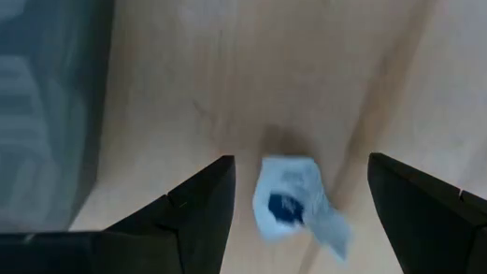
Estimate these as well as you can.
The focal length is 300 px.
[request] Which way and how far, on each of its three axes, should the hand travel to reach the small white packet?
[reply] 0.1 inches to the left, 0.8 inches down and 0.1 inches forward to get there.
